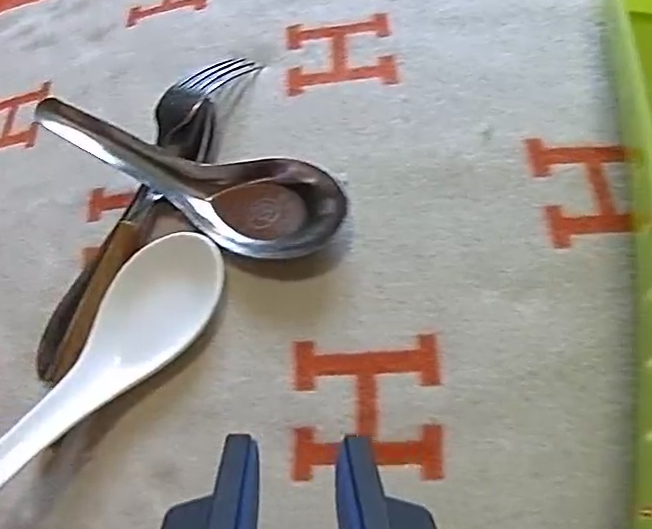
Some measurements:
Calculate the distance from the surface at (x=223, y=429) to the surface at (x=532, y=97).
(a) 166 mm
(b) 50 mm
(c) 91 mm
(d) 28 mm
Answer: (a)
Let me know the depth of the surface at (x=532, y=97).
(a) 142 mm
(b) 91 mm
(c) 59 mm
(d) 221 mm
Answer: (d)
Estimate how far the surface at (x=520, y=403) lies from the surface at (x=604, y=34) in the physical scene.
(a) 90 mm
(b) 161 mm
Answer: (b)
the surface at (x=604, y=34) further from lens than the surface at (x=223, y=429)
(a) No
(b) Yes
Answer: (b)
